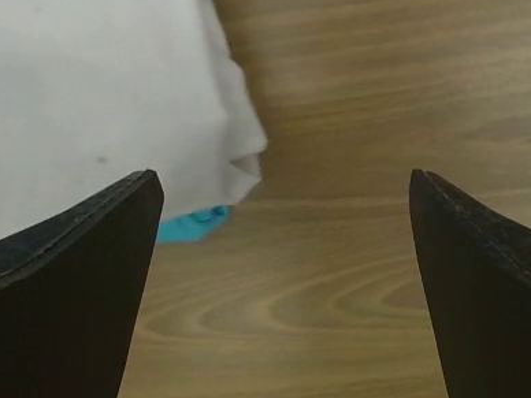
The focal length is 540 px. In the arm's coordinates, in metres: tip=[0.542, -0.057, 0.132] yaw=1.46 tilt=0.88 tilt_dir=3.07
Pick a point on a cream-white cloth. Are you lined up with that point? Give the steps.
Cream-white cloth: pixel (47, 59)
Where the gripper would land if lowered straight down: (305, 153)
Error right in the picture ≈ -0.101 m
Error up in the picture ≈ 0.042 m
Picture right, in the arm's axes = (cos(yaw), sin(yaw)) = (cos(1.46), sin(1.46)) = (0.111, 0.994)
Picture up, in the arm's axes = (-sin(yaw), cos(yaw)) = (-0.994, 0.111)
Move = error right × picture right + error up × picture up = -0.101 × (0.111, 0.994) + 0.042 × (-0.994, 0.111) = (-0.053, -0.096) m
Goal = tip + move = (0.542, -0.057) + (-0.053, -0.096) = (0.489, -0.153) m
Length of the move = √((-0.053)² + (-0.096)²) = 0.110 m
Lined up (within 0.02 m)? 0.110 ≥ 0.02, so no
